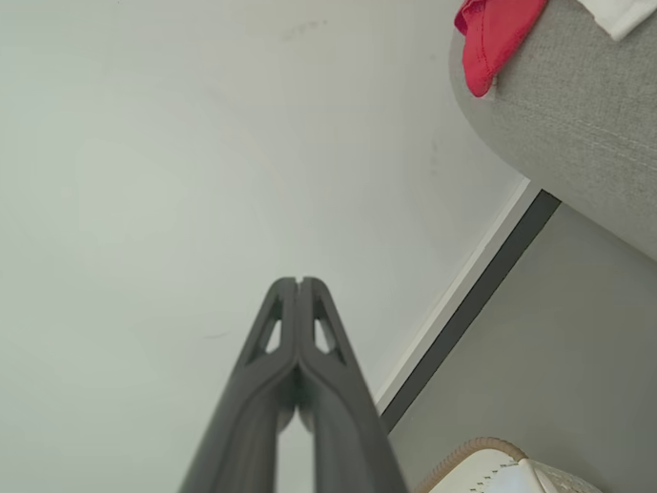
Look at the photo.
So which is further, the spot at pixel (630, 97) or the spot at pixel (586, 444)? Answer in a sentence.

The farther one is the spot at pixel (586, 444).

For this image, determine the depth of the spot at pixel (621, 389). Answer in a sentence.

It's about 517mm away.

Which object, the spot at pixel (407, 303) or the spot at pixel (533, 174), has more distance to the camera? Answer in a sentence.

It's the spot at pixel (407, 303).

Is the spot at pixel (70, 56) or the spot at pixel (116, 471) the nearer one? Answer in a sentence.

That's the spot at pixel (70, 56).

